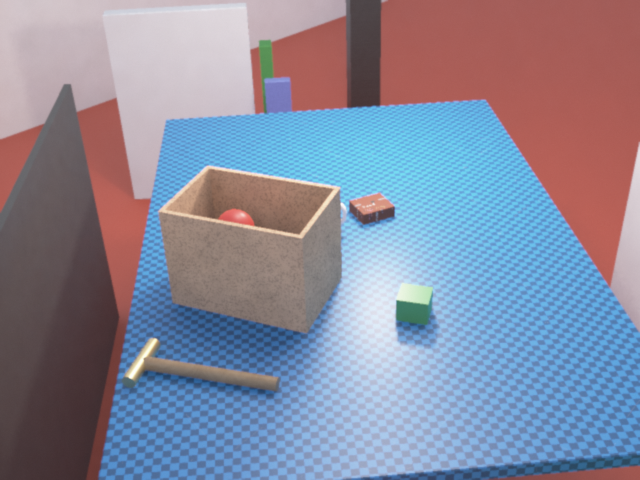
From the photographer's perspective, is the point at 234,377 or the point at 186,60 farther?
the point at 186,60

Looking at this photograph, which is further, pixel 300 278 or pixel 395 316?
pixel 395 316

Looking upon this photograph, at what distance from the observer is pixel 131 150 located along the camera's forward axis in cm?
342.9

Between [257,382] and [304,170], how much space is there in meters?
0.844

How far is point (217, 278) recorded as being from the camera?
158.0cm

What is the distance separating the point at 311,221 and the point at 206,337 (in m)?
0.312

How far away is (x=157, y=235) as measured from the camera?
1889 millimetres

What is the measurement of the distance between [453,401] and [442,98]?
3.222 meters

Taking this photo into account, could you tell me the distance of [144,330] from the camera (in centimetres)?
159.1

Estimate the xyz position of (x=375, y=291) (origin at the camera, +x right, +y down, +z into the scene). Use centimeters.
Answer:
(11.6, 10.7, 167.6)

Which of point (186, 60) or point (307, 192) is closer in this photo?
point (307, 192)

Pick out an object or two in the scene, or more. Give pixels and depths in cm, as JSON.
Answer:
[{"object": "block", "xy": [414, 303], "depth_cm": 155.8}, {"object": "hammer", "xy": [192, 371], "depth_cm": 145.4}]

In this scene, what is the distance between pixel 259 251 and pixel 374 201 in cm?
50.8

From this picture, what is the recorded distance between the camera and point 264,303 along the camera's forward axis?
1.568 m

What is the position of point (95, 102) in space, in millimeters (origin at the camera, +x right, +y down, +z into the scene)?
(-1249, -765, 4475)

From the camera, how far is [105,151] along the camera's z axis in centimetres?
398.0

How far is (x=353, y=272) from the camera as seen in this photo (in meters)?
1.737

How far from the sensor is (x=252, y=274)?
5.051ft
